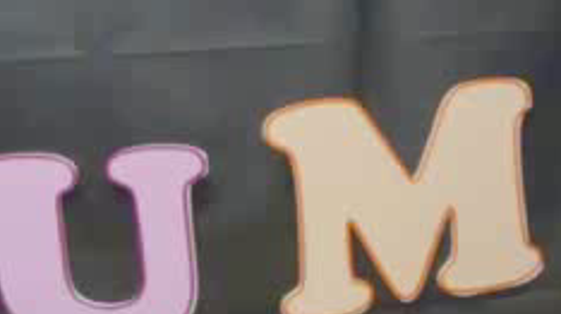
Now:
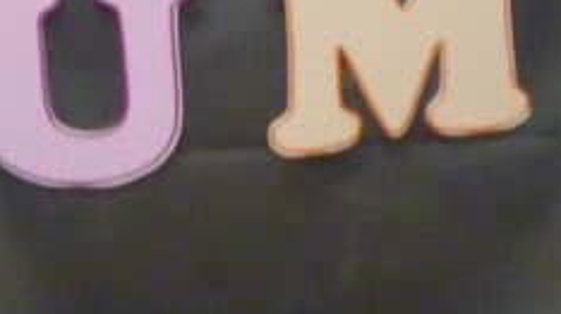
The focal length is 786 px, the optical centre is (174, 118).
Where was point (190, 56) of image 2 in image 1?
[203, 233]
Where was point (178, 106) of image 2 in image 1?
[193, 280]
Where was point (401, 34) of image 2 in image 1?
[411, 204]
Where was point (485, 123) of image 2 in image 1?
[497, 282]
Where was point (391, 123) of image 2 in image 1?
[403, 289]
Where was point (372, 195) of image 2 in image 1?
out of view
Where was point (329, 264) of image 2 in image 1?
out of view
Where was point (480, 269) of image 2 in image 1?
out of view
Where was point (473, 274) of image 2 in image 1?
out of view
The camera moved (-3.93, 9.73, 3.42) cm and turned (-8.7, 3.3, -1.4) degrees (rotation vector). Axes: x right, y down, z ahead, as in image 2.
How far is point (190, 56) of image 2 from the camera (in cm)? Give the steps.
Match in image 1: (203, 233)
Lens distortion: too large to triangulate
Estimated depth: about 93.2 cm
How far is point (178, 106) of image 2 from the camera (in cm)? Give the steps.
Match in image 1: (193, 280)
Lens distortion: too large to triangulate
Estimated depth: about 93.2 cm
